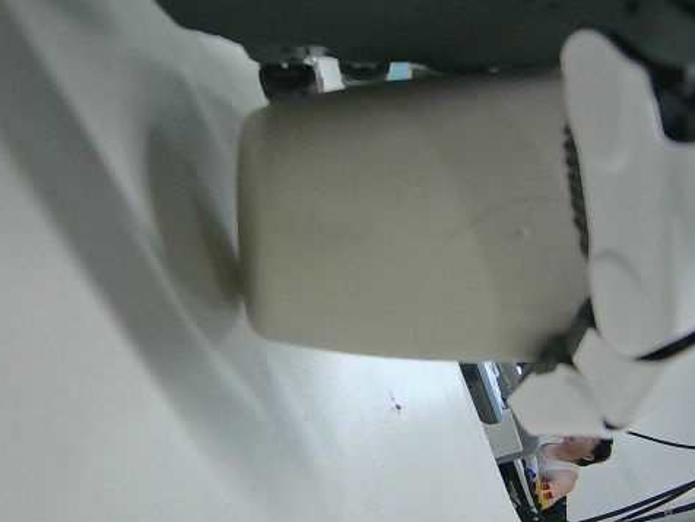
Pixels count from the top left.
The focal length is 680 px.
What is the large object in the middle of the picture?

a beige cup

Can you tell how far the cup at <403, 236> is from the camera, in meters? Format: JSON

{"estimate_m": 0.12}

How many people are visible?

one

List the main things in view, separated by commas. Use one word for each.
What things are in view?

cup, table, gripper, person, cables

